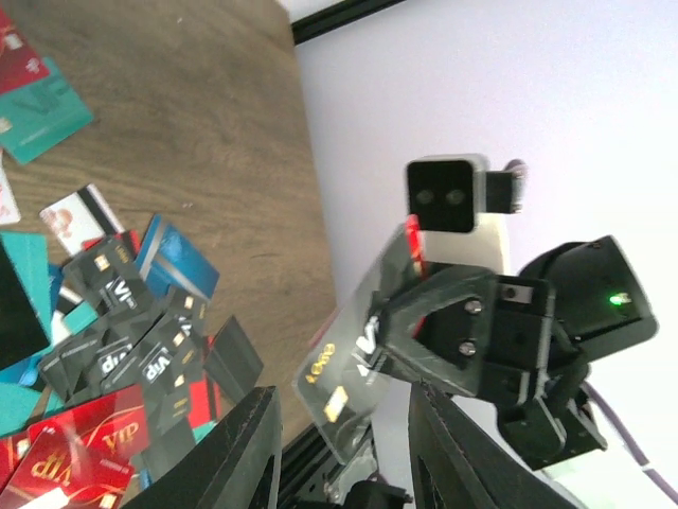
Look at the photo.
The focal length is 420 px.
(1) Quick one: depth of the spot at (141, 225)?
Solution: 38.6 centimetres.
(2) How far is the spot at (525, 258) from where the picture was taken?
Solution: 68.5 centimetres.
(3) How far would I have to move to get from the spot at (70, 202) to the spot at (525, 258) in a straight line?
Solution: 63.3 centimetres.
